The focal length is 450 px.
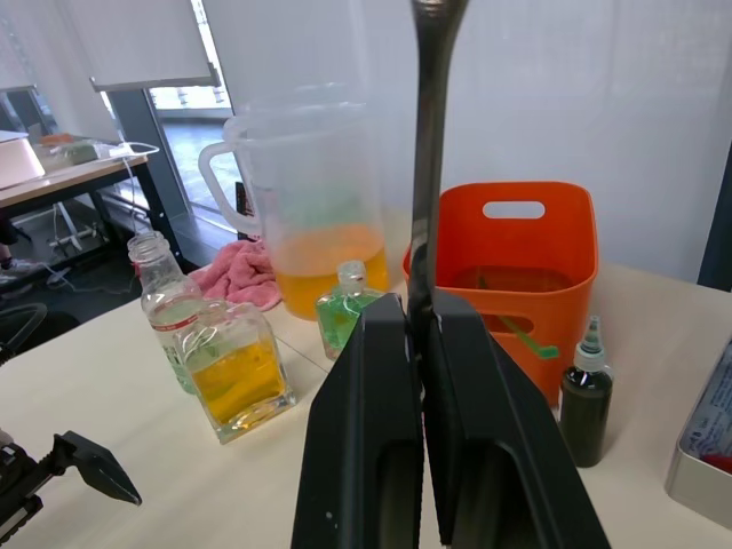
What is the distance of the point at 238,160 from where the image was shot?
23.22 inches

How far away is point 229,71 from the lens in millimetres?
1381

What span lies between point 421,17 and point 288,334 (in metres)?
0.57

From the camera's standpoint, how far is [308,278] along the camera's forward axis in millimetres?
604

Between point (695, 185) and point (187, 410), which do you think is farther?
point (695, 185)

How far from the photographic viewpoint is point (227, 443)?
0.46 metres

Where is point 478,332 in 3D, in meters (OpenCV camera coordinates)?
(0.018, 0.010, 0.072)

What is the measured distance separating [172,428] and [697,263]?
2.545 ft

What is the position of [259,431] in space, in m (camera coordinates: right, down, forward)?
(-0.110, 0.166, 0.470)

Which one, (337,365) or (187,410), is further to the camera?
(187,410)

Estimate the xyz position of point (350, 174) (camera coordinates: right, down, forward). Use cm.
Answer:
(-1.7, -12.0, 55.4)

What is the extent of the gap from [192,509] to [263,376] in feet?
0.43

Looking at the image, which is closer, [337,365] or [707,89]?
[337,365]

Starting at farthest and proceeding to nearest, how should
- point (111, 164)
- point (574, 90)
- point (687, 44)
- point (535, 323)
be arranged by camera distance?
point (111, 164)
point (574, 90)
point (687, 44)
point (535, 323)

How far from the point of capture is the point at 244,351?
438mm

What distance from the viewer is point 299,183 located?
555mm

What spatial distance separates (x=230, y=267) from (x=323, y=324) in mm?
279

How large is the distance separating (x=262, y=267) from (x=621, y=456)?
1.762 feet

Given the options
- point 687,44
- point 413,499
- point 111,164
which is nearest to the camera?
point 413,499

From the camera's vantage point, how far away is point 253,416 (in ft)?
1.54

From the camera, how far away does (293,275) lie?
2.013 feet

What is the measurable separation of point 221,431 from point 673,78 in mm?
733

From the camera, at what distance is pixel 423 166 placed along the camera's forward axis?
7.1 centimetres
